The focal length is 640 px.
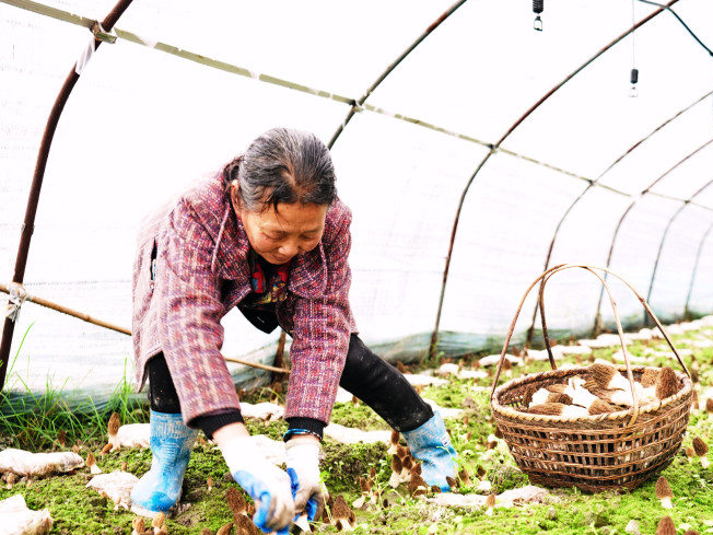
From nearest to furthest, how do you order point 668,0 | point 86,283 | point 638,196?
point 86,283
point 668,0
point 638,196

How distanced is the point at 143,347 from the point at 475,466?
174 cm

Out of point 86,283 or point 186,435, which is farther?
point 86,283

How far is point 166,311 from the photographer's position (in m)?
2.12

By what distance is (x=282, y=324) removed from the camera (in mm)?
2749

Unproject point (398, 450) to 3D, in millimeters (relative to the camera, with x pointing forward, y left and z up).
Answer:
(3150, -207, -898)

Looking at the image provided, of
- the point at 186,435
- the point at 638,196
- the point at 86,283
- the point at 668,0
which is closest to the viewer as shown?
the point at 186,435

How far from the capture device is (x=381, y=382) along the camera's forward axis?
280 centimetres

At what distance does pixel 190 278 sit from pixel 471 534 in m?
1.25

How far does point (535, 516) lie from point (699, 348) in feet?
18.0

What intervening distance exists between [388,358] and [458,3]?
289 centimetres

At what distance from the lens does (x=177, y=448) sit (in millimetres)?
2488

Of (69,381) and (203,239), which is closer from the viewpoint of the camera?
(203,239)

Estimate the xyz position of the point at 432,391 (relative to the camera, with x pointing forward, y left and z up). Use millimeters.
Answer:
(4793, -568, -924)

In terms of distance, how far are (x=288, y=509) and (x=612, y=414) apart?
48.5 inches

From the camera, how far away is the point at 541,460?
254cm

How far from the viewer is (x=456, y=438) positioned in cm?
360

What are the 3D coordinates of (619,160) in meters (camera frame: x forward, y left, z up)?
(6.62, -2.72, 1.11)

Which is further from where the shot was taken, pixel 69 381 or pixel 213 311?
pixel 69 381

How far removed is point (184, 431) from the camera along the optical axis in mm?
2485

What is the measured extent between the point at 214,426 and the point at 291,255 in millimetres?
617

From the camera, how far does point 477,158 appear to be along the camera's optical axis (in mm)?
5444

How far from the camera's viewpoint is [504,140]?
543cm
